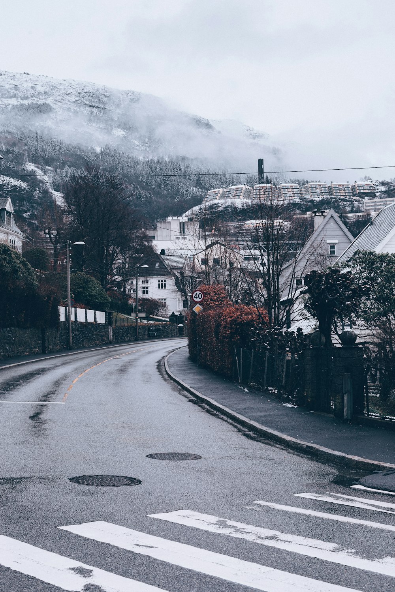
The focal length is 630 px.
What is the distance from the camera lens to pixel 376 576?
5.04 metres

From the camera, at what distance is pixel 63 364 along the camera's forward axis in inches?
1459

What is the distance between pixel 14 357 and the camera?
4216cm

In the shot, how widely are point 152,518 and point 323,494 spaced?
2.67m

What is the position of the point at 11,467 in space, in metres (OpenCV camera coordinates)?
(-2.81, 2.59, 9.55)

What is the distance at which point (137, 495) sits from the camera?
783 cm

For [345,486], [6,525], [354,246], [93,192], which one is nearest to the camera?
[6,525]

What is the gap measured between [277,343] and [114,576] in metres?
15.5

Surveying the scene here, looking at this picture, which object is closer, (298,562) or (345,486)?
(298,562)

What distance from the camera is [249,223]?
3192cm

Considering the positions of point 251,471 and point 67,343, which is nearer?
point 251,471

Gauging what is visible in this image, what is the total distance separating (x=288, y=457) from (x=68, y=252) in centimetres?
4477

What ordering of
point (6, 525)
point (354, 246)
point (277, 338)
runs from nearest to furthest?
point (6, 525), point (277, 338), point (354, 246)

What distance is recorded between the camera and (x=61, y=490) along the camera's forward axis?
8031 mm

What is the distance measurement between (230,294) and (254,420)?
26.4 meters

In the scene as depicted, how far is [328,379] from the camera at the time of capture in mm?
15586

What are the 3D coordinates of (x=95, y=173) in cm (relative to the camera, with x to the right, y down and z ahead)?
(-1145, -1385, 7119)

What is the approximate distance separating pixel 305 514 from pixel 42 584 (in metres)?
3.34

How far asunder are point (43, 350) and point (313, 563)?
148 feet

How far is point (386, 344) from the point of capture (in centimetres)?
2128

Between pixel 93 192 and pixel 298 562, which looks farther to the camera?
pixel 93 192

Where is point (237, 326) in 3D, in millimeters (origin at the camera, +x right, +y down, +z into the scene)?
(1500, 1157, 23906)

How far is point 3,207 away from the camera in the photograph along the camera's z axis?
243ft
